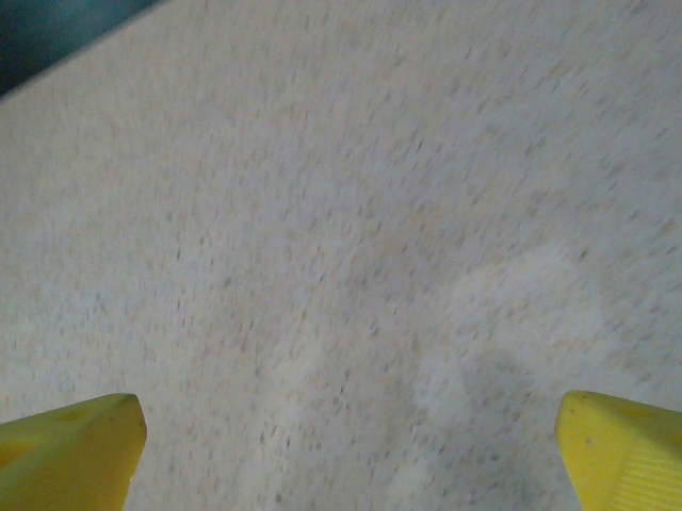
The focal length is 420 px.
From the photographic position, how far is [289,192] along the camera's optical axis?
0.894ft

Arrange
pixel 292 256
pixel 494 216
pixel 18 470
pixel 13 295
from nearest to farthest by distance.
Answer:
pixel 18 470 → pixel 494 216 → pixel 292 256 → pixel 13 295

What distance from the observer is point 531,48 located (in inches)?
9.64

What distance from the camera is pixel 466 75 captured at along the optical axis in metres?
0.25

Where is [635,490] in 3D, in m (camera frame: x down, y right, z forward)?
(0.039, 0.050, 0.070)

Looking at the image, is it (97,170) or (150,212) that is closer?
(150,212)

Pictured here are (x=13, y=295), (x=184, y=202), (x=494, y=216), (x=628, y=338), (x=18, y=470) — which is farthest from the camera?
(x=13, y=295)

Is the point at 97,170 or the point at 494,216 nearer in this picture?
the point at 494,216

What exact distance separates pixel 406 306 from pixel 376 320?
0.72 inches

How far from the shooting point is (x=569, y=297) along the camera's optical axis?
202 mm

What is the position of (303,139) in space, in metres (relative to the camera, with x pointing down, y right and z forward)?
(-0.081, -0.026, 0.280)

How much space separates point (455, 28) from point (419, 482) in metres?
0.27

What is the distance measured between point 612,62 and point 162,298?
1.008 feet

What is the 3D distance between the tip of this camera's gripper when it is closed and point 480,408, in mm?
133

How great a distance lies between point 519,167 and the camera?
0.748 ft

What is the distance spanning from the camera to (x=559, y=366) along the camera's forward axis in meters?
0.20

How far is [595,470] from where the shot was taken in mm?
81

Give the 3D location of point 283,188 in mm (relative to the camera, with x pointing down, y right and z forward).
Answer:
(-47, -39, 274)

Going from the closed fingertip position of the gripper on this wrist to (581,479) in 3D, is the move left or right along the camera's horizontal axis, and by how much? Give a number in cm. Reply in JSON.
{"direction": "right", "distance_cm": 4.8}

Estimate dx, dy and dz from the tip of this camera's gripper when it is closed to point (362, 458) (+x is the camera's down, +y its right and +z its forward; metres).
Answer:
(0.067, 0.009, 0.120)

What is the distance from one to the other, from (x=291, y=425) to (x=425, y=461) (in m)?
0.07

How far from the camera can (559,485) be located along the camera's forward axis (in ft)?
0.60

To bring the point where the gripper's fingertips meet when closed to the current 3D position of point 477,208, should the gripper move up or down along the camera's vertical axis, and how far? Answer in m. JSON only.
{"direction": "up", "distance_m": 0.063}

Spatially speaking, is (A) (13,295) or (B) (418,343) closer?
(B) (418,343)

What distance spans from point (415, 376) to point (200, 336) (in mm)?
136

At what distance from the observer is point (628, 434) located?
0.234 feet

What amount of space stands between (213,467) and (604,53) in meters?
0.32
